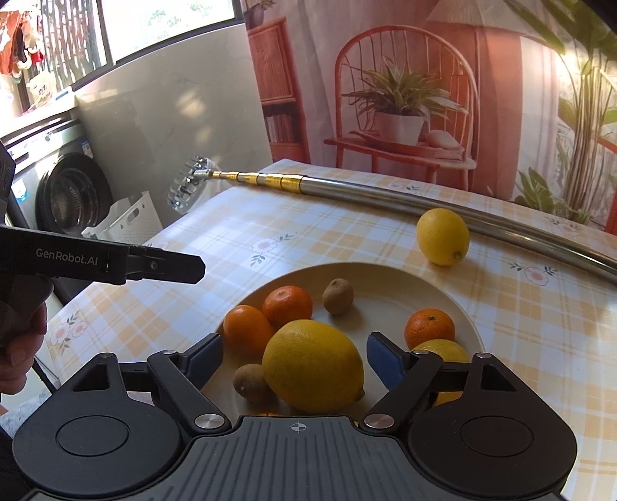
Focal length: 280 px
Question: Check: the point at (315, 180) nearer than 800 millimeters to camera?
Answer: yep

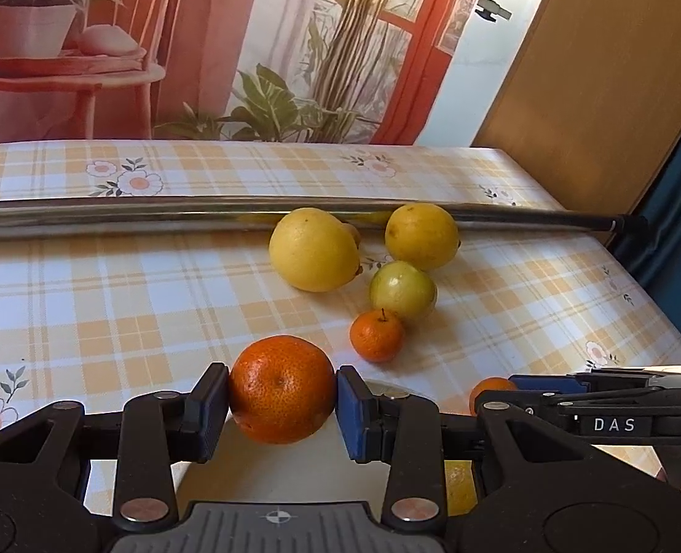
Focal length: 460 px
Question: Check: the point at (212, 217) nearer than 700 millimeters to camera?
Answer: yep

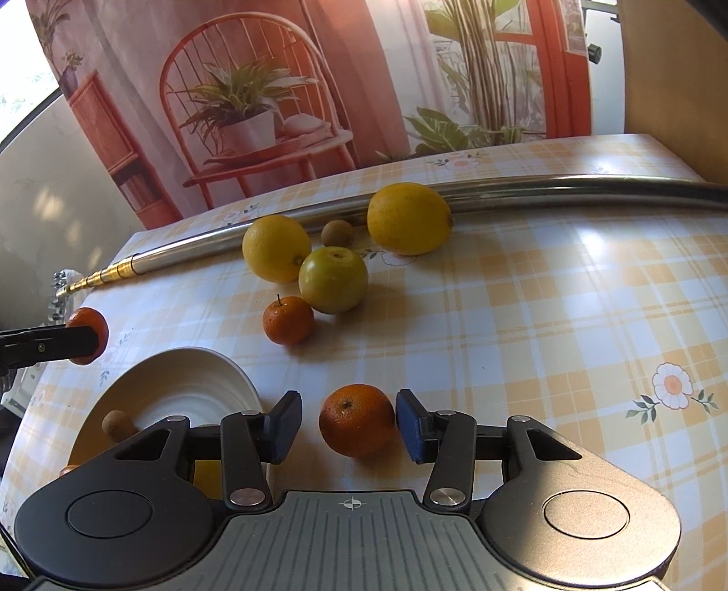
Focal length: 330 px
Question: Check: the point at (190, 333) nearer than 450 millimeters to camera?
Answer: yep

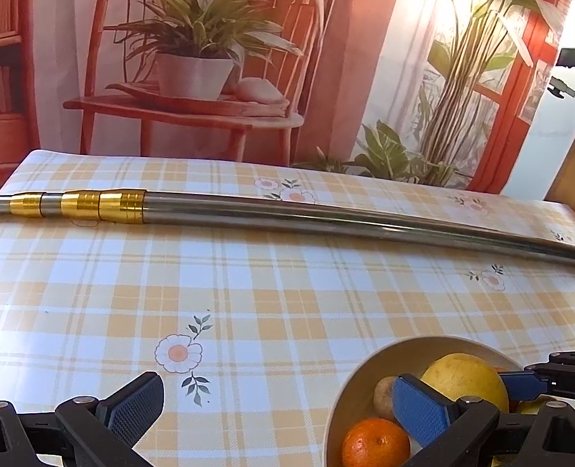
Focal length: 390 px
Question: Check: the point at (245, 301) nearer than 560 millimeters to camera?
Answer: yep

